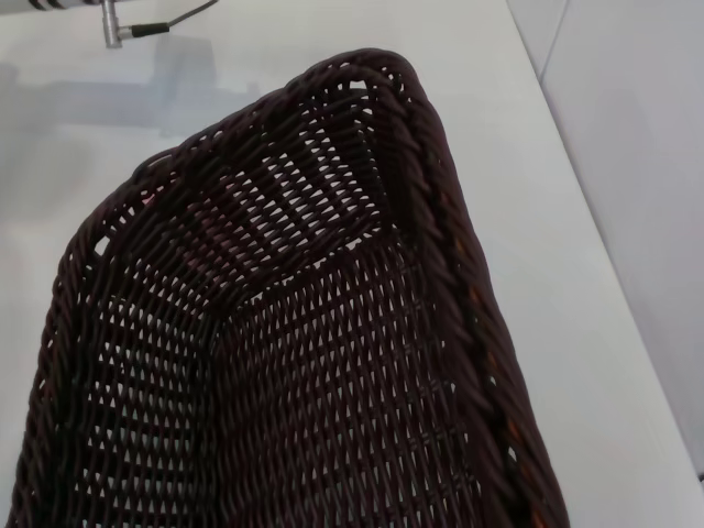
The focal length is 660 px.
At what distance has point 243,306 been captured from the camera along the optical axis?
433 millimetres

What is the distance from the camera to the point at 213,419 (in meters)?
0.399

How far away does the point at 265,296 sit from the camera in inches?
16.99

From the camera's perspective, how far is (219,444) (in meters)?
0.391

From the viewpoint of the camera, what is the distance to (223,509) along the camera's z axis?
14.57 inches
